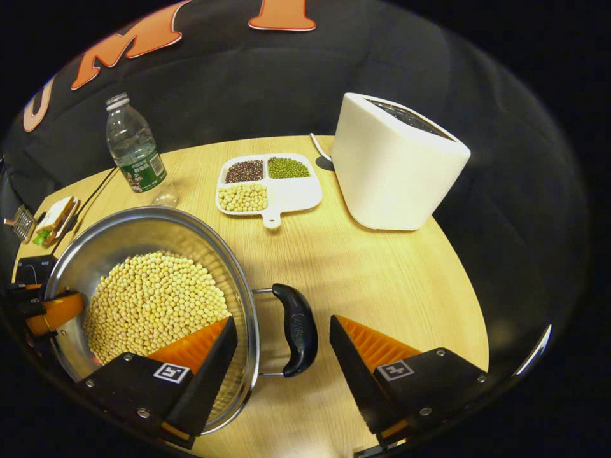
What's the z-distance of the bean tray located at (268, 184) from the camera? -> ~11.3 inches
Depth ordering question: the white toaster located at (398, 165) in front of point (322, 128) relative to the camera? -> yes
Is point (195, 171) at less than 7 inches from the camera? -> no
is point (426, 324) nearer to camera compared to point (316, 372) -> no
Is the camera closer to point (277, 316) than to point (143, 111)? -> yes
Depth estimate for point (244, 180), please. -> ~11.7 inches
